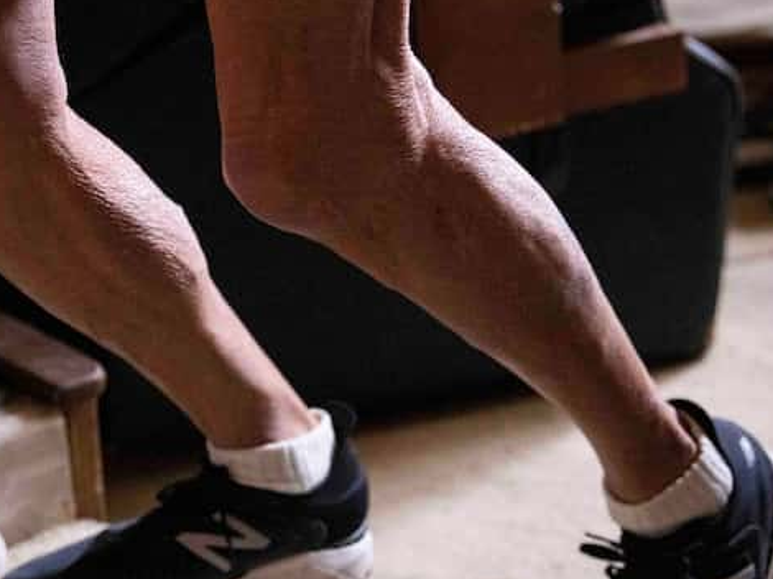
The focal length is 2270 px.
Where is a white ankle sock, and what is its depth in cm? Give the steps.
Location: (680, 494)
Opposite edges: (625, 530), (727, 464)
Size in the image = √((727 - 625)² + (530 - 464)²) = 121 px
True size ≈ 7.8 cm
Depth = focal length × true size / size in the image = 2270 × 7.8 / 121 = 146.3 cm
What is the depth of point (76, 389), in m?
1.814
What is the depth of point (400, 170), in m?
1.385
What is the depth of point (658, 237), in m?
2.225
